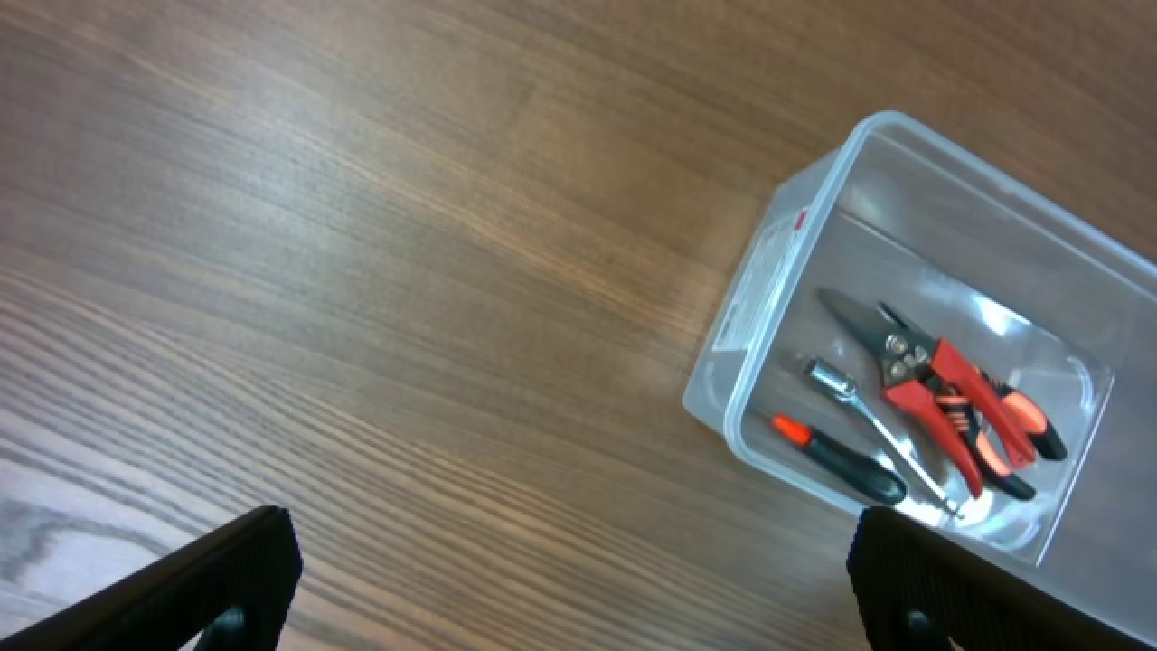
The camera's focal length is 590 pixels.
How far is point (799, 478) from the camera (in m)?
0.269
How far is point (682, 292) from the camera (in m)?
0.366
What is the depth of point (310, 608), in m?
0.330
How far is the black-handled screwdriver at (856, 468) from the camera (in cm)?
37.7
